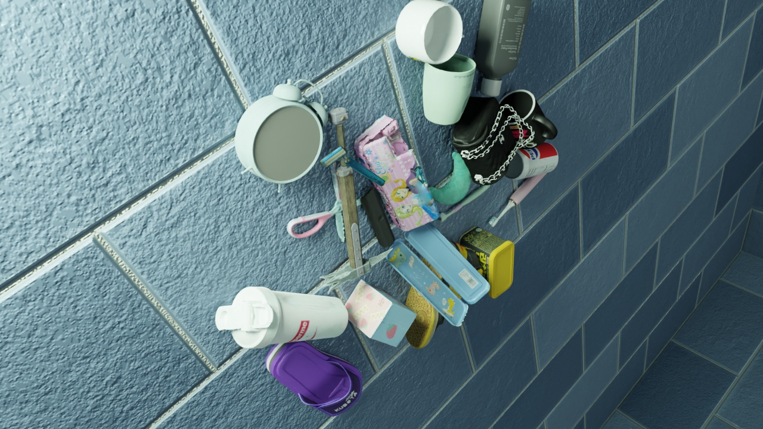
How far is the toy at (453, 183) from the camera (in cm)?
109.1
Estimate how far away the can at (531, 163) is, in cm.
120.6
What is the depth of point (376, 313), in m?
1.004
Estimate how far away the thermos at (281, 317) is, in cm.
89.5
